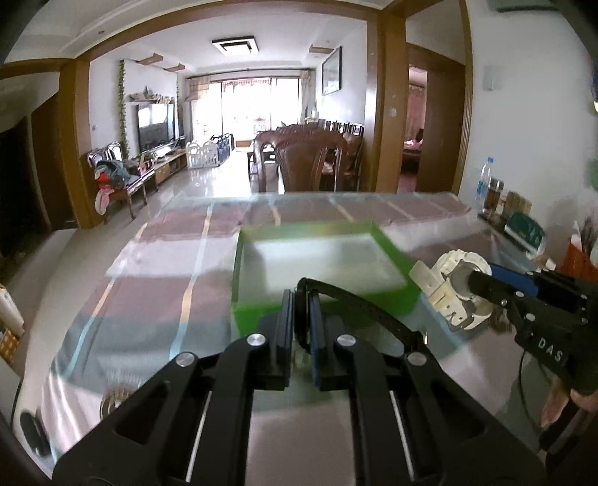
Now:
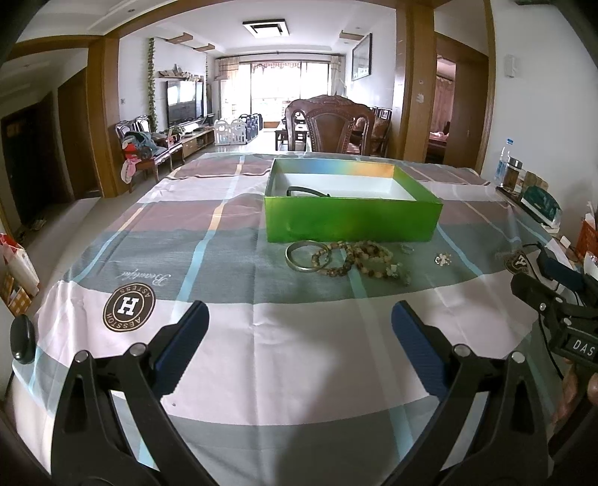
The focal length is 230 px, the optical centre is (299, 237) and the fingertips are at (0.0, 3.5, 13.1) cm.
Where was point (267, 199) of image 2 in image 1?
[234, 302]
